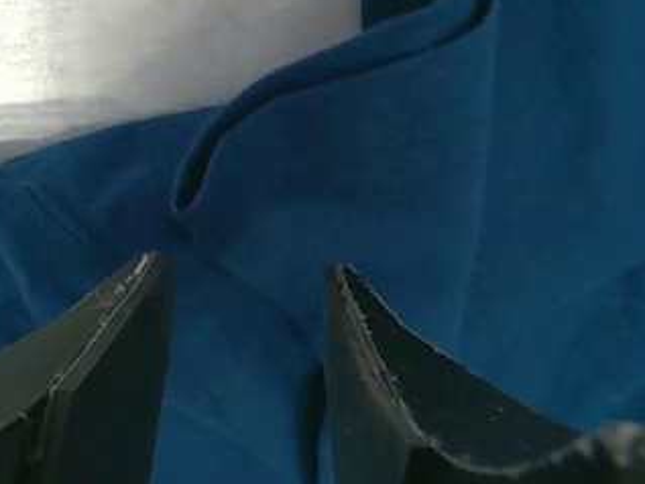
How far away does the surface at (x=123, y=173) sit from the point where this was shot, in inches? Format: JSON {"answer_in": 6.7}
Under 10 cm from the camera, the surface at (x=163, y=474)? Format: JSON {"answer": false}
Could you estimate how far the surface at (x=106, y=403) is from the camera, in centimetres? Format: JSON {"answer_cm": 9.9}
